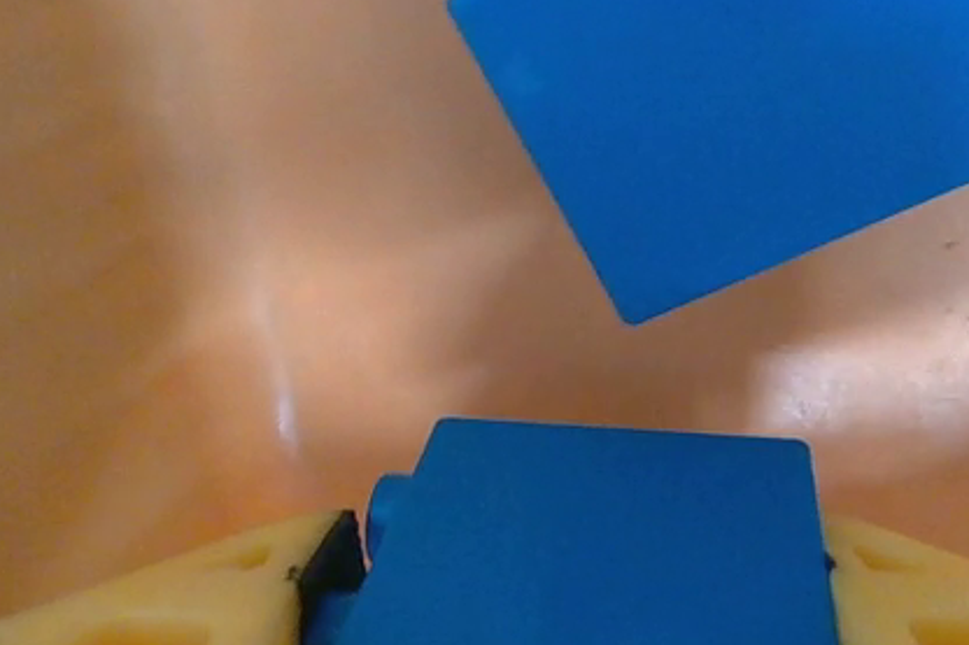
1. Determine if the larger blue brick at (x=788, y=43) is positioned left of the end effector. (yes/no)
no
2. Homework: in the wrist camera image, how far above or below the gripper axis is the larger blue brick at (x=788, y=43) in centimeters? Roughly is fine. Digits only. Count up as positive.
5
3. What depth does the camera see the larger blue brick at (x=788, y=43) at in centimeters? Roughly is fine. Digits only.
7
